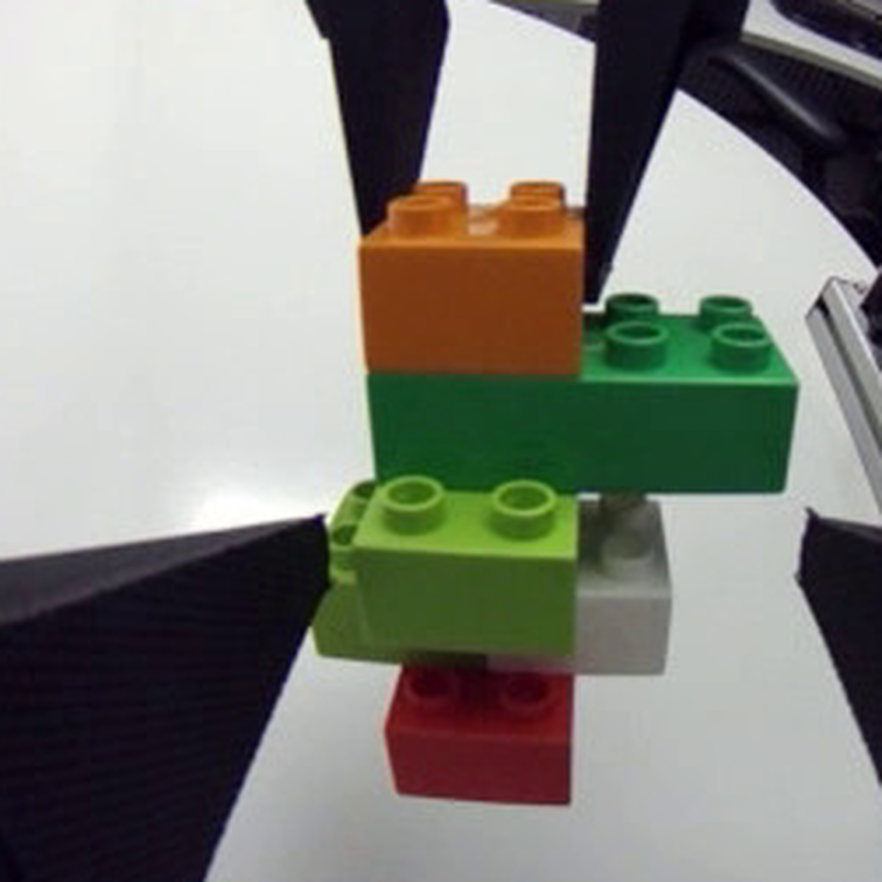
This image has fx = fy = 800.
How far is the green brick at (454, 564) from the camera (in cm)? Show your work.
Actual span ≈ 3.1 cm
Endpoints: (351, 561), (575, 569)
Span in pixels = sqrt((575 - 351)^2 + (569 - 561)^2) = 224 px
Depth = focal length * actual span / span in pixels = 800 * 3.1 / 224 = 11.1 cm
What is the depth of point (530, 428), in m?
0.113
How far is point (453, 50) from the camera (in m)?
0.721
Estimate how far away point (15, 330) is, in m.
0.313
